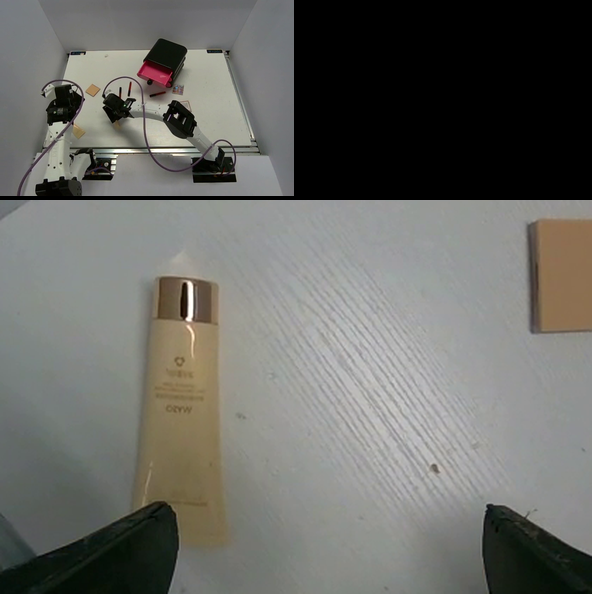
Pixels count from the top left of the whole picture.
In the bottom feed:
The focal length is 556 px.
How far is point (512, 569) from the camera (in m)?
0.121
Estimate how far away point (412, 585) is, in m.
0.341
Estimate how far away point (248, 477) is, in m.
0.317
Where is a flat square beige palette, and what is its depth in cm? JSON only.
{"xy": [584, 272], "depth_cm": 33.7}
